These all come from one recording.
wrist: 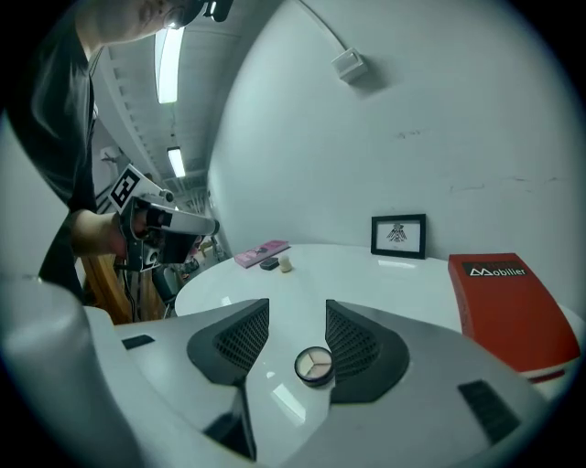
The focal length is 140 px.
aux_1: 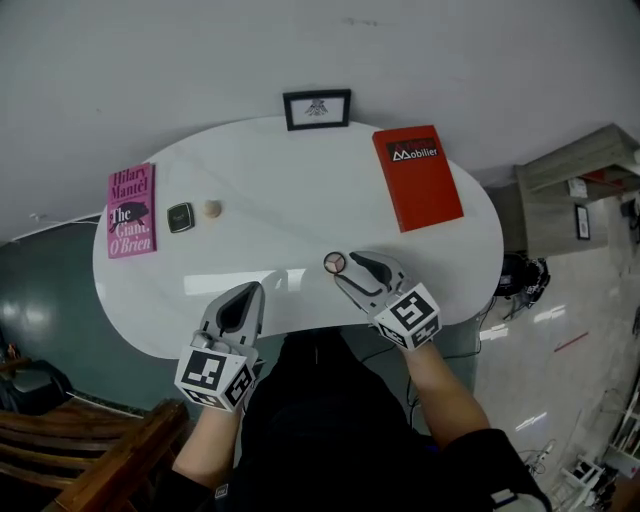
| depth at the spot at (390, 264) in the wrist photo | 12 in |
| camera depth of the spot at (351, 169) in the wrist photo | 16 in |
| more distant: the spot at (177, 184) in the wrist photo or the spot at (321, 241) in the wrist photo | The spot at (177, 184) in the wrist photo |
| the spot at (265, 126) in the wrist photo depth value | 26 in |
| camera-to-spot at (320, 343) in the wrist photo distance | 7 in |
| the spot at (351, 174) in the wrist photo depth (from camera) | 16 in |
